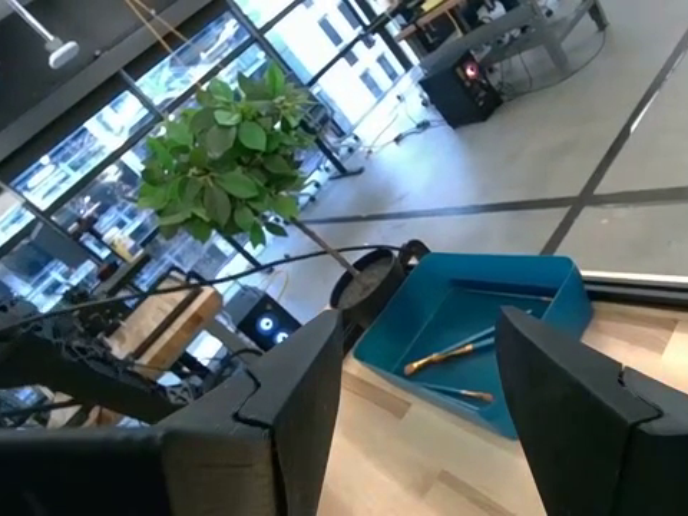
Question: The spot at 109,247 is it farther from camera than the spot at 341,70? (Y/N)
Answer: N

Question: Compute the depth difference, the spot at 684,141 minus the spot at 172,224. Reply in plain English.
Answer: Around 4.2 feet deeper.

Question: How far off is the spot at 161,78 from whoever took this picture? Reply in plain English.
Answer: 14.1 feet or so.

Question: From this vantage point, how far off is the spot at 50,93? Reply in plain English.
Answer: I'd say 13.1 feet.

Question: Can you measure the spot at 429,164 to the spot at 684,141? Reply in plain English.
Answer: About 6.6 feet, straight-line.

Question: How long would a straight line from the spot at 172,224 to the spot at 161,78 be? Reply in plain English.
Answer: Approximately 14.2 feet.

